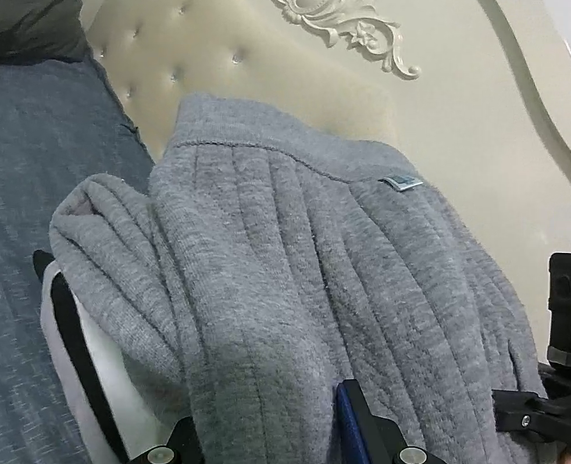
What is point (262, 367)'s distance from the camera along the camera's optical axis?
0.09 m

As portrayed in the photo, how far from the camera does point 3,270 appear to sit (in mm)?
311

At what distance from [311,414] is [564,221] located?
0.38 meters

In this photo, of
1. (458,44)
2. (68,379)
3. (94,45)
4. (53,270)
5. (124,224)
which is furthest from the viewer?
(94,45)

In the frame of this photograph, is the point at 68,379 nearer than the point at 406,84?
Yes

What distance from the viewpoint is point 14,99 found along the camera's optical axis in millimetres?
476

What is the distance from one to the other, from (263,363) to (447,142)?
366 mm

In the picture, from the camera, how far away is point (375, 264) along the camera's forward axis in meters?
0.14

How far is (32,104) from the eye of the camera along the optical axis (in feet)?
1.63

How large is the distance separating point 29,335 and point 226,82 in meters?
0.42

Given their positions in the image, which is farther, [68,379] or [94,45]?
[94,45]

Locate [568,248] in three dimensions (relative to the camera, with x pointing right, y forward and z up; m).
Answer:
(0.311, 0.308, -0.003)

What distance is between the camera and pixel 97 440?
207mm

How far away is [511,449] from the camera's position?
11.8 cm

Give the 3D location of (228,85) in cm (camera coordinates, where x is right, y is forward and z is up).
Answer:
(-8.3, 50.0, 21.9)

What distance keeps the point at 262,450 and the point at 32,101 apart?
68.4 cm

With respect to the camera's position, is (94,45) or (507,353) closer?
(507,353)

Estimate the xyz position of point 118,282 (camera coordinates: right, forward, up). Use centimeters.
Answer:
(-5.9, 11.7, -1.6)

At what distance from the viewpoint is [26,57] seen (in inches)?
20.75

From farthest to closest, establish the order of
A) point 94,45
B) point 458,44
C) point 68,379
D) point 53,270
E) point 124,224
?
point 94,45
point 458,44
point 53,270
point 68,379
point 124,224

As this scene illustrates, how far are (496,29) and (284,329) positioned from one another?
42.8cm

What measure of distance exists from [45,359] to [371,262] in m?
0.32

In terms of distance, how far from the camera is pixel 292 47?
45.1 cm
